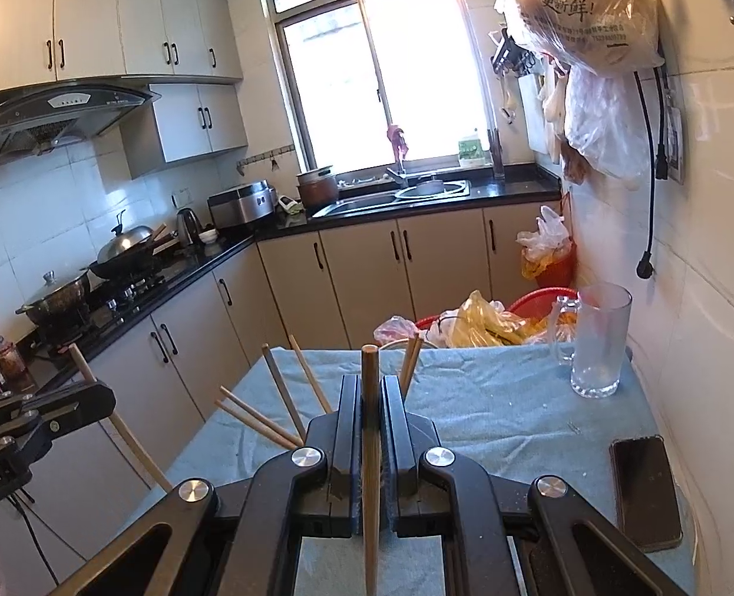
distance camera to pixel (559,115): 74.2cm
depth of pixel (324,569): 30.7cm
depth reading for pixel (542,143): 132.6cm
estimated 3D distance, pixel (559,115) to pixel (320,306): 138.9cm
distance to pixel (320,306) minus distance to pixel (361,557): 149.5cm
pixel (103,207) observed depth: 136.8cm
distance between pixel (542,143) and pixel (103,207): 204.4cm
depth at pixel (617,465): 32.0cm
